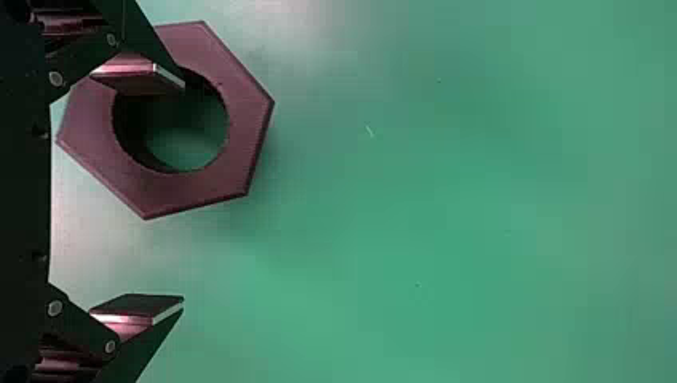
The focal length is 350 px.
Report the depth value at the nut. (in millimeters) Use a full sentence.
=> The image puts the nut at a depth of 172 mm.
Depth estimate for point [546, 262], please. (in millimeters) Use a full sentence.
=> Point [546, 262] lies at roughly 302 mm from the camera.
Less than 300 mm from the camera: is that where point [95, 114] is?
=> Yes.
